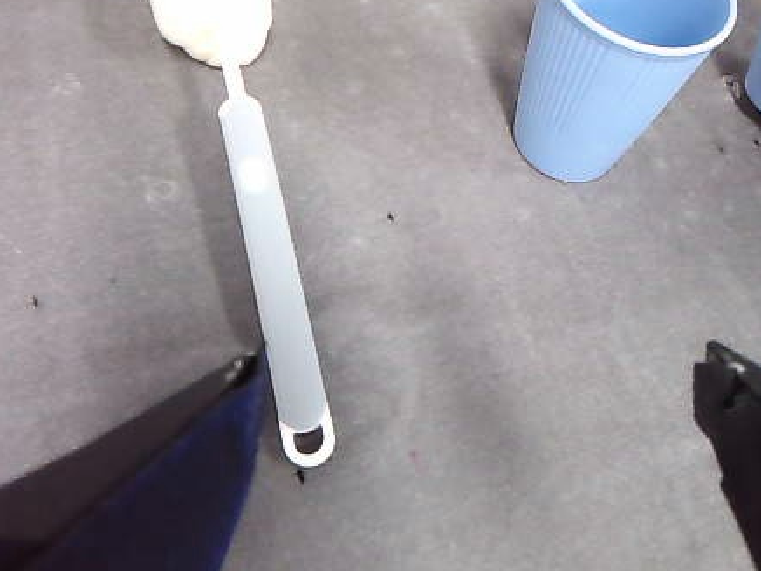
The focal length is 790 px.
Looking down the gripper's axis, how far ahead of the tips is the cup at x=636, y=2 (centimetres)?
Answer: 26.2 centimetres
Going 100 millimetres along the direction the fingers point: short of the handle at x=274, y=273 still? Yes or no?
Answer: yes
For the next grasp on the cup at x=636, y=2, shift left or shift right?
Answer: right
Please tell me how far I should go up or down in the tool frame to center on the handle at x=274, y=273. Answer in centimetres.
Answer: down by 6.3 centimetres
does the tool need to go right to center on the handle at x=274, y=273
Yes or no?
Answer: no
